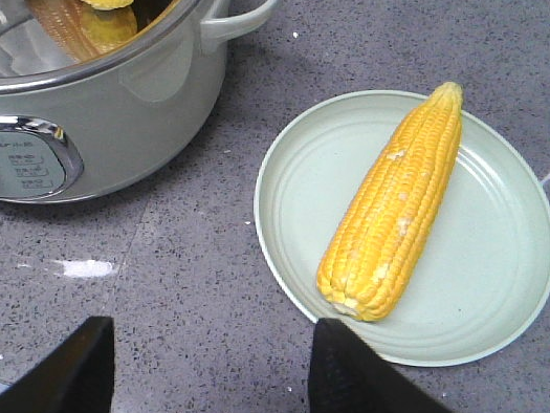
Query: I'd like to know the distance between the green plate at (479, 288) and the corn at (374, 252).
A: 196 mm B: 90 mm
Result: B
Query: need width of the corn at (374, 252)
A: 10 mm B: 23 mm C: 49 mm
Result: C
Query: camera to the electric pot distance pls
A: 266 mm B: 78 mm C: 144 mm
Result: A
